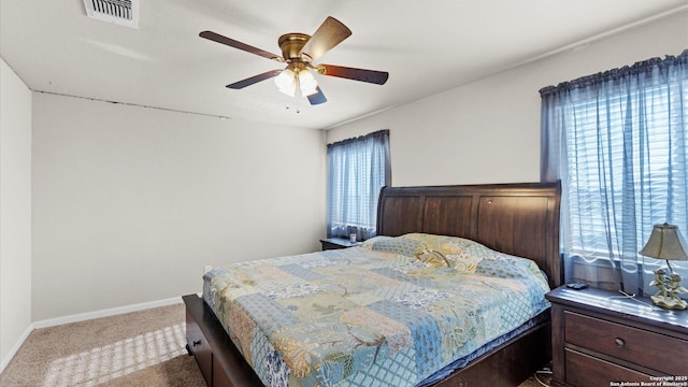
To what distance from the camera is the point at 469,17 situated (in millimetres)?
2055

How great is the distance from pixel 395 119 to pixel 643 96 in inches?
95.1

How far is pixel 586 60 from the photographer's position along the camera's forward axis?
2.42 metres

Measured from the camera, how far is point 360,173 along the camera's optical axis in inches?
182

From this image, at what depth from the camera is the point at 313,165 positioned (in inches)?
208

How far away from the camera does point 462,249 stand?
273cm

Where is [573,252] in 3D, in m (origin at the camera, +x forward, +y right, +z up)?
(2.45, 1.78, -0.45)

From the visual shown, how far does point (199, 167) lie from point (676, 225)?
4.64m

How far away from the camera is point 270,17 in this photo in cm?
202

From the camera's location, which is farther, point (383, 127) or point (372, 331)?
point (383, 127)

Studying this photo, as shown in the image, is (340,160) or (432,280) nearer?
(432,280)

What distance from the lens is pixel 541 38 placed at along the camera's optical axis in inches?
91.6

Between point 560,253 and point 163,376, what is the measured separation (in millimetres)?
3185

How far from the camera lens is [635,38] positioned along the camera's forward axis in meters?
2.18

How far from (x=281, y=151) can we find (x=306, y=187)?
29.0 inches

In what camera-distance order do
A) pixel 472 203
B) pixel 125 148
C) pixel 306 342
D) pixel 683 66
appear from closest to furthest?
pixel 306 342 < pixel 683 66 < pixel 472 203 < pixel 125 148

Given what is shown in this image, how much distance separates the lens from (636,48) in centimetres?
218

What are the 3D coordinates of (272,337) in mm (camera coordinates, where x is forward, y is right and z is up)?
(1476, -334, -671)

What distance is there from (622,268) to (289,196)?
4.02m

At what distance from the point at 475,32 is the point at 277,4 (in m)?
1.38

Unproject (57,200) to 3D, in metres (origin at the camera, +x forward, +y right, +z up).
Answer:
(3.41, -3.09, -0.08)

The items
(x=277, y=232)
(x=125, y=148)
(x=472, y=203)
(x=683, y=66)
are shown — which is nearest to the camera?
(x=683, y=66)
